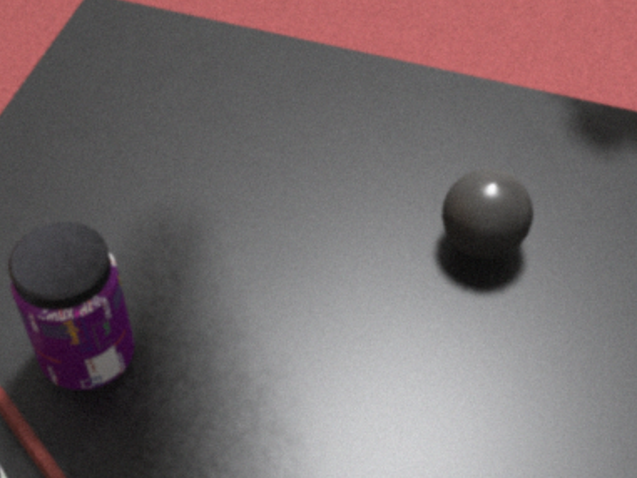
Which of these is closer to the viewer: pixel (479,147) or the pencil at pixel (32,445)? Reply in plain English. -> Pretty sure it's the pencil at pixel (32,445).
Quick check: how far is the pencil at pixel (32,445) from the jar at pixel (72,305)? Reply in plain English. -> Close to 10.6cm.
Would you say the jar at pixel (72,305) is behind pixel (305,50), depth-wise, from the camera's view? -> No.
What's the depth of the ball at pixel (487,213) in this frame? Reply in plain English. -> 70.9cm or so.
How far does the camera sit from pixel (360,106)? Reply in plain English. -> Close to 86.3cm.
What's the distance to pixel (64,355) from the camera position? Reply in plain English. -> Around 63.9cm.
